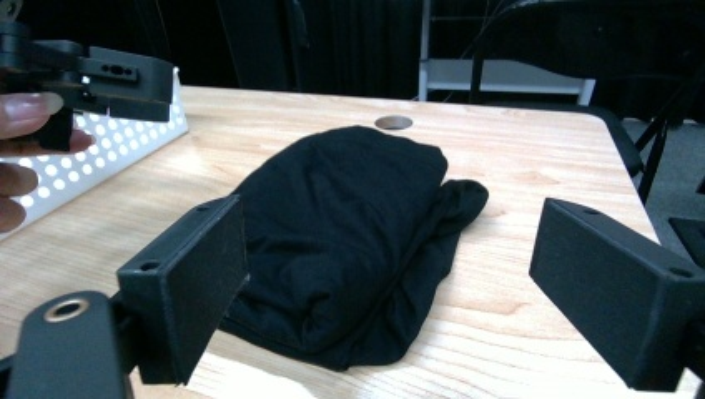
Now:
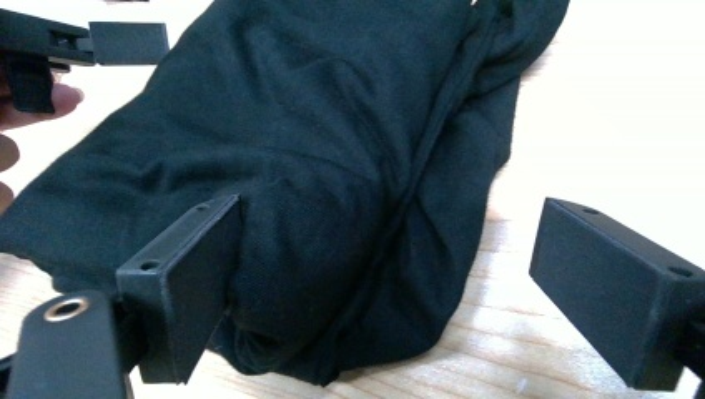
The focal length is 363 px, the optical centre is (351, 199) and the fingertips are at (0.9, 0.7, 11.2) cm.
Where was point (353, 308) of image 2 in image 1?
[361, 331]
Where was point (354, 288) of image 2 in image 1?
[363, 320]
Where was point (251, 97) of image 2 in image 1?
[313, 212]
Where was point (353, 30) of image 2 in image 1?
[374, 188]
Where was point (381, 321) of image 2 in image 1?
[374, 343]
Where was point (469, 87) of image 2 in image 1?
[433, 230]
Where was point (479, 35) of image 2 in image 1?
[441, 205]
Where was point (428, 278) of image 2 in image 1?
[402, 321]
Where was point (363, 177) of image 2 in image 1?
[378, 261]
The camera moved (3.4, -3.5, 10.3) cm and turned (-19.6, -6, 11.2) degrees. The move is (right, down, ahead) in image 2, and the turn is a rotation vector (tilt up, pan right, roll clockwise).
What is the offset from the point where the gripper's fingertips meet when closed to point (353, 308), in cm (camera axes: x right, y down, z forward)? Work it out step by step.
In image 1: (361, 331)
Lens distortion: small
Corrected for the turn = (361, 331) rotated by (19.6, 6, -11.2) degrees = (410, 195)
Shift in y = 195 - 308 = -113 px
Pixels from centre = 195 - 199 = -4 px
Depth = (focal length * move down - pixels from centre * move ahead) / shift = (363 * (-3.5) - (-4) * 10.3) / (-113) = (-1270.5 - (-41.2)) / (-113) = -1229.3 / (-113) = 10.9 cm
Right of the camera = (x - centre x) * depth / focal length = (353 - 351) * 10.9 / 363 = 0.1 cm
Down from the camera = (y - centre y) * depth / focal length = (308 - 199) * 10.9 / 363 = 3.3 cm
Offset = (right, down, depth) - fingertips = (0.1, 3.3, 10.9) - (0.9, 0.7, 11.2) = (-0.8, 2.6, -0.3) cm
Would closing now pinch that exact spot? no
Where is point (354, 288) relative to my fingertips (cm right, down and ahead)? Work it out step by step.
In image 1: (363, 320)
Lens distortion: small
Corrected for the turn = (363, 320) rotated by (19.6, 6, -11.2) degrees = (410, 185)
Shift in y = 185 - 288 = -103 px
Pixels from centre = 185 - 199 = -14 px
Depth = (focal length * move down - pixels from centre * move ahead) / shift = (363 * (-3.5) - (-14) * 10.3) / (-103) = (-1270.5 - (-144.2)) / (-103) = -1126.3 / (-103) = 10.9 cm
Right of the camera = (x - centre x) * depth / focal length = (354 - 351) * 10.9 / 363 = 0.1 cm
Down from the camera = (y - centre y) * depth / focal length = (288 - 199) * 10.9 / 363 = 2.7 cm
Offset = (right, down, depth) - fingertips = (0.1, 2.7, 10.9) - (0.9, 0.7, 11.2) = (-0.8, 2.0, -0.3) cm
Would closing now pinch that exact spot? no
